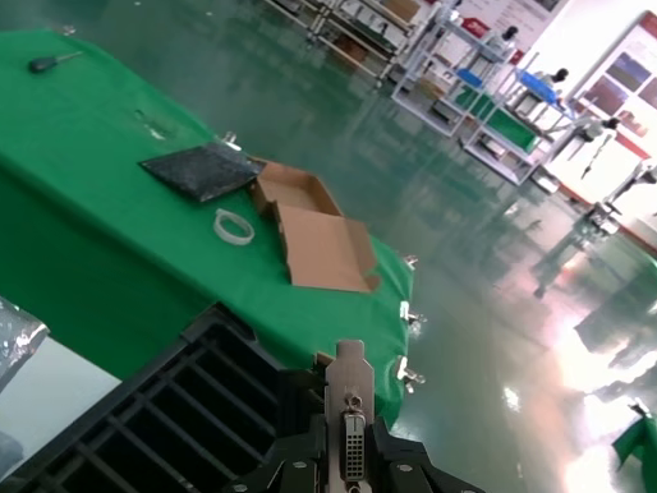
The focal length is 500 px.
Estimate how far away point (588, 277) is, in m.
5.08
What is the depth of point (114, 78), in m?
1.31
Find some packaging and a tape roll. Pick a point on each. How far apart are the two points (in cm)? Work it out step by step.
Packaging: at (327, 245), depth ≈ 119.4 cm
Tape roll: at (223, 216), depth ≈ 109.7 cm
Difference across the image ≈ 23.9 cm
Depth difference = 119.4 − 109.7 = 9.7 cm
Distance = √(difference across the image² + depth difference²) = √(23.9² + 9.7²) = 25.8 cm
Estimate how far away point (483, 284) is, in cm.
360.0
